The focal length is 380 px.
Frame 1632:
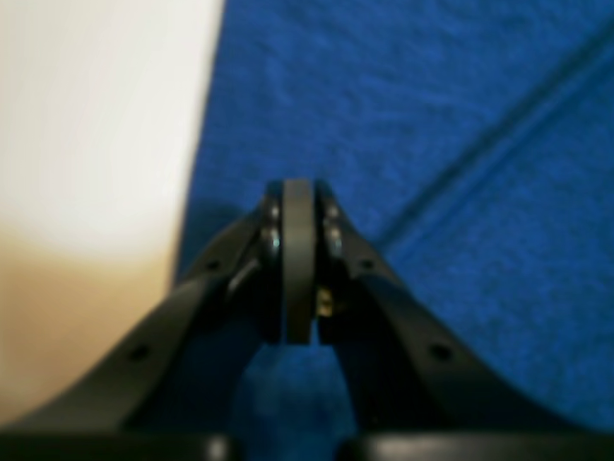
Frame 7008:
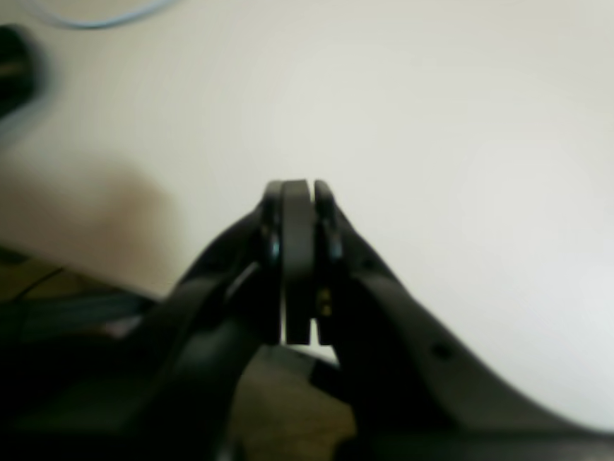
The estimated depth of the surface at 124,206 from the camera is 27 cm.
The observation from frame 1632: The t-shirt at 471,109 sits 16 cm from the camera.
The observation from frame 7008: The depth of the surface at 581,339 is 22 cm.
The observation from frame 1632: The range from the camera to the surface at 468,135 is 16 cm.
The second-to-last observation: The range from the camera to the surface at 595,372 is 14 cm.
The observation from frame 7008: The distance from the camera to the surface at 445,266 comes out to 23 cm.
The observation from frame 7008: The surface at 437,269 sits 23 cm from the camera.
